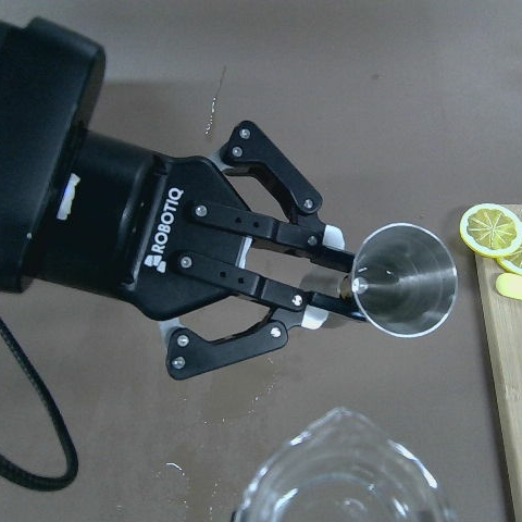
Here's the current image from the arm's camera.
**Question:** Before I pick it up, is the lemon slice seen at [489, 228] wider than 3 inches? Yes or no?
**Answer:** No

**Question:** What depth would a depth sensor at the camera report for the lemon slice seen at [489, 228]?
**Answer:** 19.1 inches

